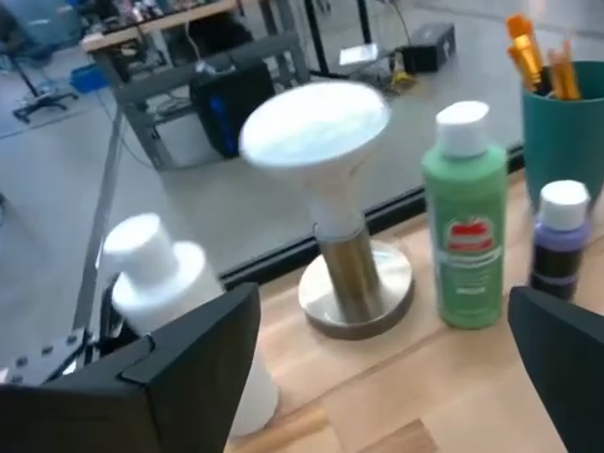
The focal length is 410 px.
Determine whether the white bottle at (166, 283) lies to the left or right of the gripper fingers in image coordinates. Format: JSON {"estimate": "left"}
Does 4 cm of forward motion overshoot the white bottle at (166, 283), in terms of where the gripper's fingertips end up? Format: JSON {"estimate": false}
